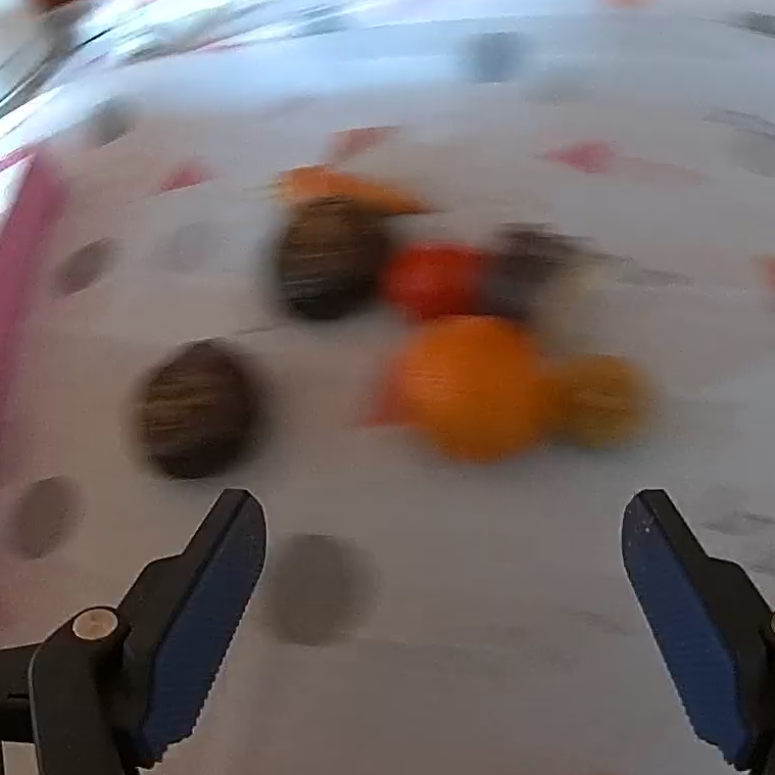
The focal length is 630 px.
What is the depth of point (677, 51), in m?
0.25
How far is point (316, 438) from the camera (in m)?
0.17
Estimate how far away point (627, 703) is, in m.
0.12
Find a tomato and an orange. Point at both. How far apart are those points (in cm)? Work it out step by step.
Tomato: at (430, 281), depth ≈ 18.2 cm
Orange: at (475, 382), depth ≈ 14.6 cm
Gap across the image ≈ 2.8 cm
Depth gap = 18.2 − 14.6 = 3.6 cm
Straight-line distance = √(gap across the image² + depth gap²) = √(2.8² + 3.6²) = 4.6 cm
